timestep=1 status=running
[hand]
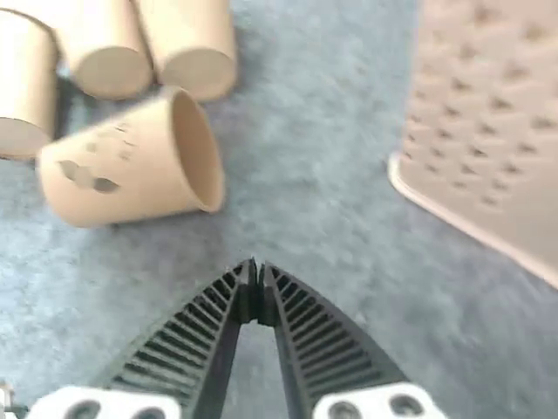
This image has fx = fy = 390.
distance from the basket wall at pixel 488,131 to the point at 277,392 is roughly 161mm
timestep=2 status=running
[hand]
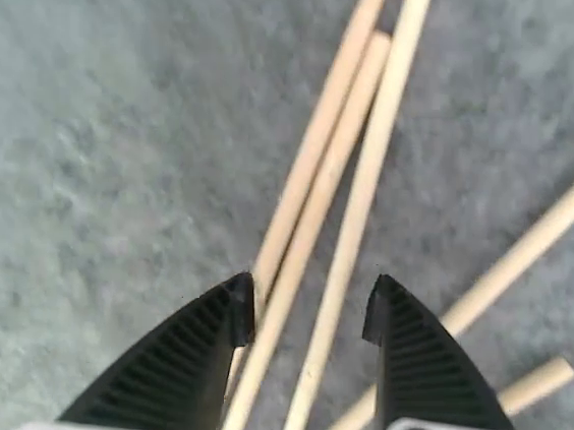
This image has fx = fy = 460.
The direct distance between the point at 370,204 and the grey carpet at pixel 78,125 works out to 86mm.
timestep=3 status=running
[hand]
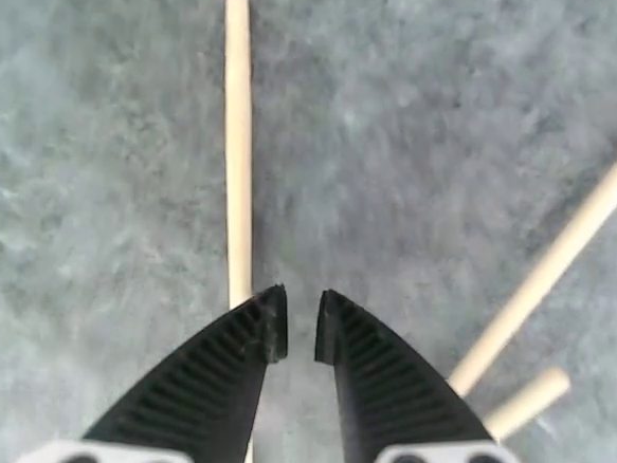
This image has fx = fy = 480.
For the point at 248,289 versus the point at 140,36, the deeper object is the point at 248,289.
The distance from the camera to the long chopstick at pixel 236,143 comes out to 124mm.
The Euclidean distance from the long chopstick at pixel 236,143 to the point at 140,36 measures 35mm.
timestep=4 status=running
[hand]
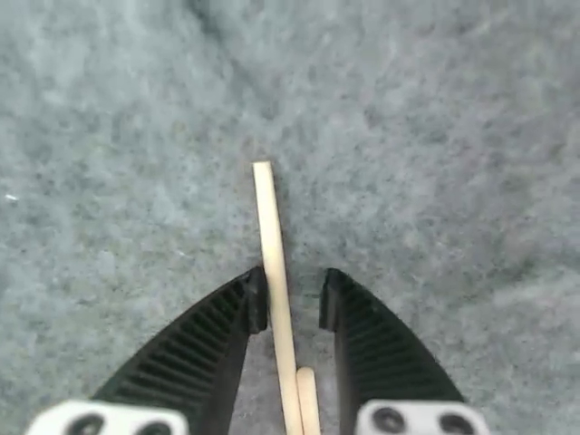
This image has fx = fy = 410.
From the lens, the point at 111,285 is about 134mm away.
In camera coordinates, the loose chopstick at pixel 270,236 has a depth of 131mm.
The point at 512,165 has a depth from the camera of 138mm.
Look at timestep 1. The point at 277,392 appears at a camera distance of 208mm.
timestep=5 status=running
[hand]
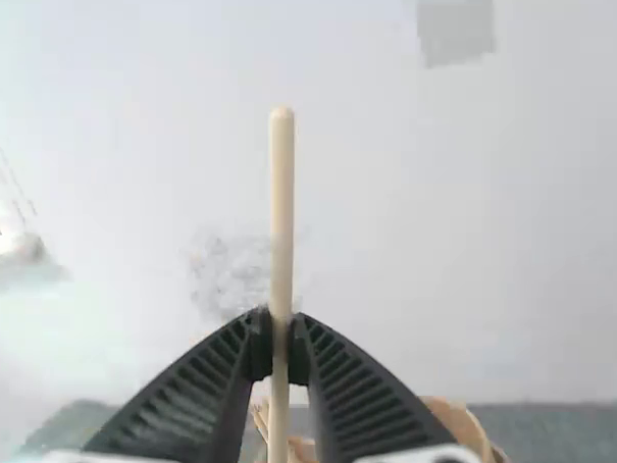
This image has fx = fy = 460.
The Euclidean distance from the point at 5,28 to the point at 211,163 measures 259mm.
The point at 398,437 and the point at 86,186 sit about 575mm from each other.
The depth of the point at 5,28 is 485mm.
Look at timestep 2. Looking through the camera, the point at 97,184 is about 136mm away.
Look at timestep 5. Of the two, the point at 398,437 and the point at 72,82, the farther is the point at 72,82.
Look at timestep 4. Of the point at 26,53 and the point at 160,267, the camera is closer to the point at 26,53.
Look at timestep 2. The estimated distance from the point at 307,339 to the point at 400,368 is 48mm.
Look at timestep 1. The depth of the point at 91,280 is 248mm.
